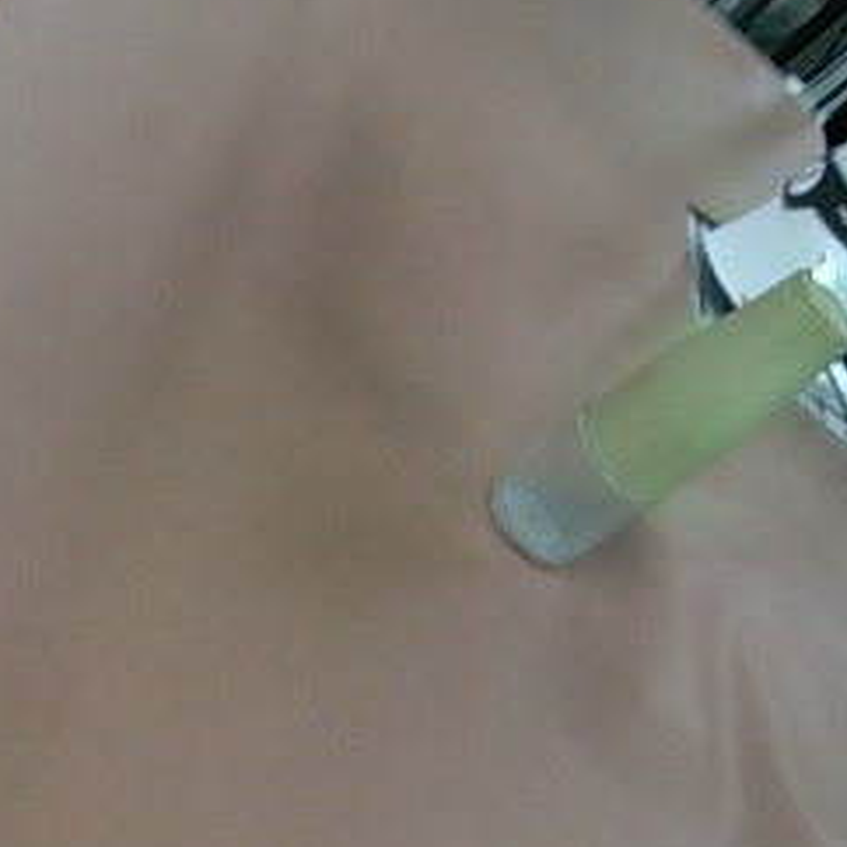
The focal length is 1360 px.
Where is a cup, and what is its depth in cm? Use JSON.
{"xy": [733, 372], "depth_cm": 73.2}
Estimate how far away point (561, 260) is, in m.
1.10
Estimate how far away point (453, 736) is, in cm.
71.5
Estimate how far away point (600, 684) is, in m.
0.82
